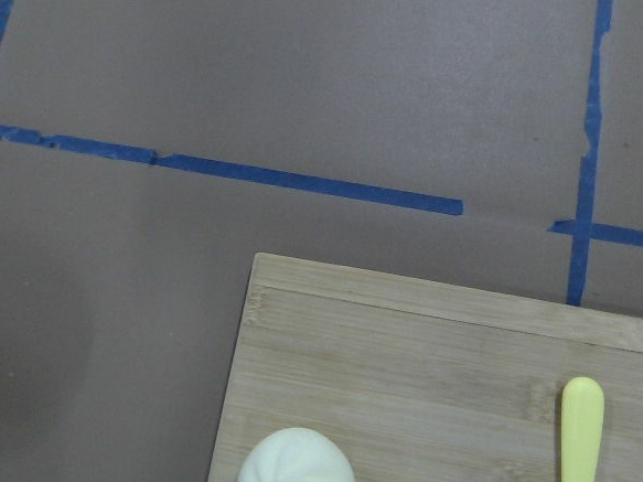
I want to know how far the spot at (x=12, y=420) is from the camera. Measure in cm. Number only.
30.1

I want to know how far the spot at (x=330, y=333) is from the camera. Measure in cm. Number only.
28.9

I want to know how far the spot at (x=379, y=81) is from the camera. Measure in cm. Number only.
32.8

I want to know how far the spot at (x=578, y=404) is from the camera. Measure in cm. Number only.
27.1

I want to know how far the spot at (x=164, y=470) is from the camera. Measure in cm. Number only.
29.4

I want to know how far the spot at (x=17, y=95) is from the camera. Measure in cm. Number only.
33.3

